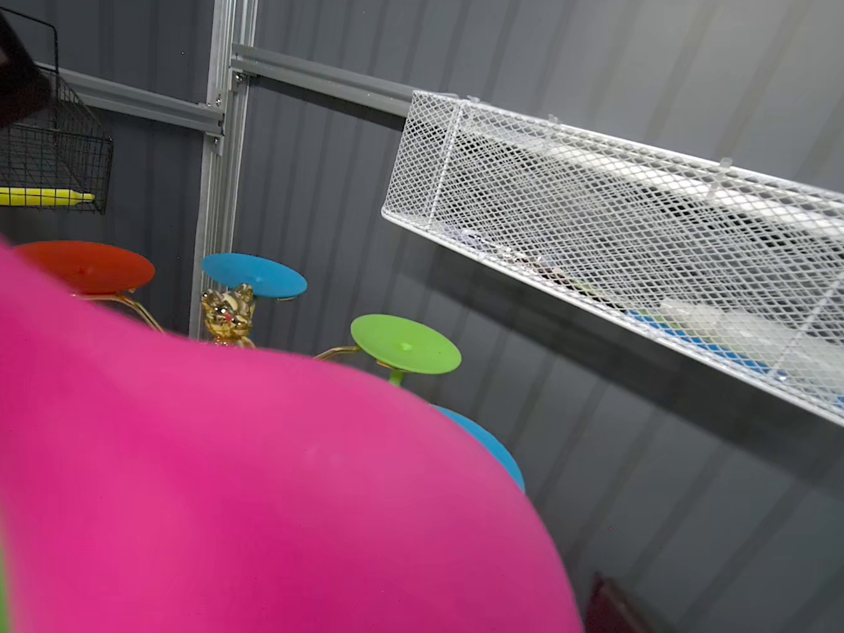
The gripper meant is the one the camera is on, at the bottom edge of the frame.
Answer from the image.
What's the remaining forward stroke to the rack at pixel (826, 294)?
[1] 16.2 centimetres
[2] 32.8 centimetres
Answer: [1] 16.2 centimetres
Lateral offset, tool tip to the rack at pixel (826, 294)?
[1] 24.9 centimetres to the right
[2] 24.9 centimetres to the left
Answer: [1] 24.9 centimetres to the right
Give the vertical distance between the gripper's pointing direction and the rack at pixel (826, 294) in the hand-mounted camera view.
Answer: 1.0 centimetres up
